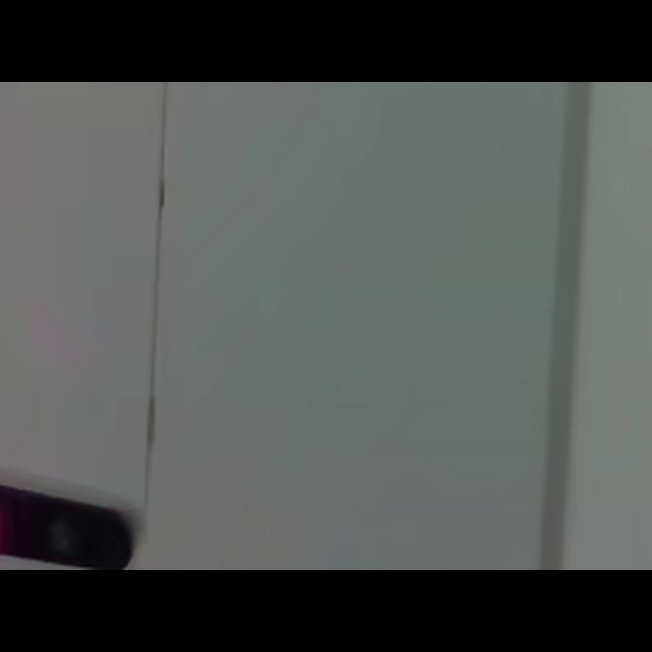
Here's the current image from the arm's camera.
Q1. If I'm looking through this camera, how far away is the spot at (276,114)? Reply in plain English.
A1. The depth of the spot at (276,114) is 1.23 m.

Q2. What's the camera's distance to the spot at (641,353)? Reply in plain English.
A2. Relative to the camera, the spot at (641,353) sits at a depth of 1.06 m.

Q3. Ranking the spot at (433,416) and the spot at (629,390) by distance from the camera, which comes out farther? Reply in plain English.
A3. Of the spot at (433,416) and the spot at (629,390), the more distant from the viewpoint is the spot at (433,416).

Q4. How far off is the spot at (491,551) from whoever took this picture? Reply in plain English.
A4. The distance from the camera to the spot at (491,551) is 1.28 m.

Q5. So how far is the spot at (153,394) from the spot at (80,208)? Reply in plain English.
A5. A string stretched from the spot at (153,394) to the spot at (80,208) would measure 0.16 m.

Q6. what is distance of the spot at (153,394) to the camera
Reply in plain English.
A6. From the lens, the spot at (153,394) is about 1.26 m away.

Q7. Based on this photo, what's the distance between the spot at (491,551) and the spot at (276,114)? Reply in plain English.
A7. The estimated distance from the spot at (276,114) to the spot at (491,551) is 0.42 m.

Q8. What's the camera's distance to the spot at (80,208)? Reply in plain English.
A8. The spot at (80,208) sits 1.24 m from the camera.

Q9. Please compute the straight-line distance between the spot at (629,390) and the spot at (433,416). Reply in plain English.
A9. The 3D distance between the spot at (629,390) and the spot at (433,416) comes to 0.23 m.

